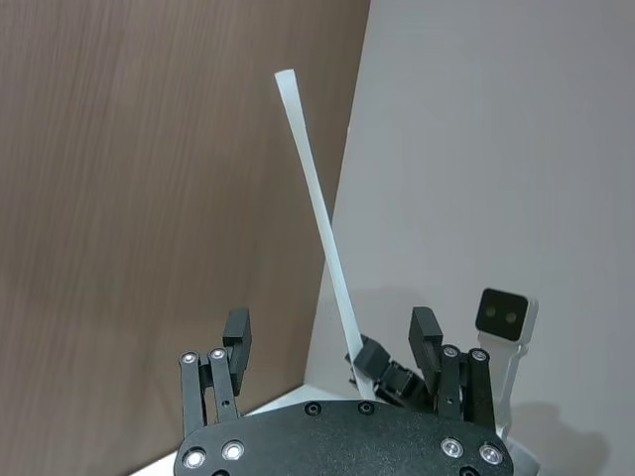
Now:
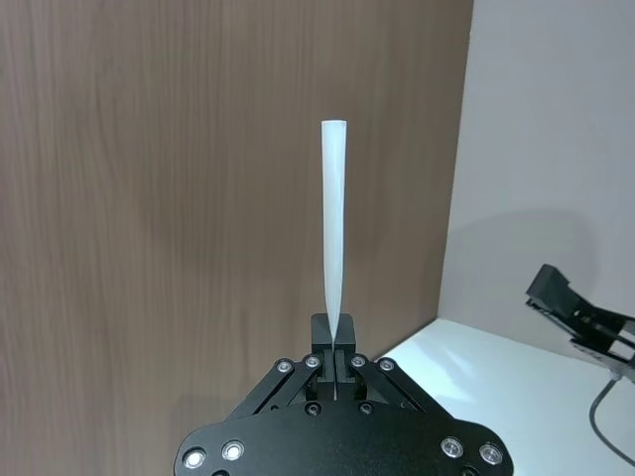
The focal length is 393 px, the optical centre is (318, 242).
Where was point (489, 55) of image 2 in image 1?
[357, 156]
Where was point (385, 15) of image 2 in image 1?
[264, 113]
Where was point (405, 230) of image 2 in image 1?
[273, 296]
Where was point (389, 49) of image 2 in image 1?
[266, 139]
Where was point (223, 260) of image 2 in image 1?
[74, 305]
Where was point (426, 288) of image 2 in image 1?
[293, 353]
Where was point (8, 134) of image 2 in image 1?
out of view
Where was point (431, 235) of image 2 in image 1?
[300, 303]
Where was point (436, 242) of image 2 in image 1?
[305, 310]
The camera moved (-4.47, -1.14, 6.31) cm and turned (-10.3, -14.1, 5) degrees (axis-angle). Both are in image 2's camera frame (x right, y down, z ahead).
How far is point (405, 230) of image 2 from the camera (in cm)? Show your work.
In image 1: (273, 296)
Lens distortion: small
Without the rotation = (273, 296) rotated by (10.3, 14.1, -5) degrees = (372, 224)
Disparity in x = 372 - 405 = -33 px
Pixels from centre = 372 - 318 = 54 px
Depth = (focal length · move right - pixels from centre · move ahead) / disparity = (393 · (-4.47) - 54 · 6.31) / (-33) = (-1756.71 - 340.74) / (-33) = -2097.45 / (-33) = 63.6 cm
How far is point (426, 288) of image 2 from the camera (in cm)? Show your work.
In image 1: (293, 353)
Lens distortion: small
Without the rotation = (293, 353) rotated by (10.3, 14.1, -5) degrees = (397, 278)
Disparity in x = 397 - 426 = -29 px
Pixels from centre = 397 - 318 = 79 px
Depth = (focal length · move right - pixels from centre · move ahead) / disparity = (393 · (-4.47) - 79 · 6.31) / (-29) = (-1756.71 - 498.49) / (-29) = -2255.2 / (-29) = 77.8 cm
